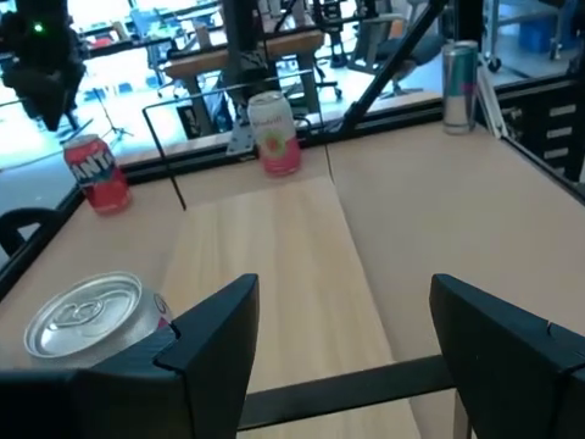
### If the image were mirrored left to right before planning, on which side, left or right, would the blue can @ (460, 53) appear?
left

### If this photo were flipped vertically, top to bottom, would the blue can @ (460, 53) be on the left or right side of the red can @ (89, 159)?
right

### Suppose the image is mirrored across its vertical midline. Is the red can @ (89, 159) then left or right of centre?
right

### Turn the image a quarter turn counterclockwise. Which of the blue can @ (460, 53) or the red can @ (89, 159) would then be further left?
the blue can

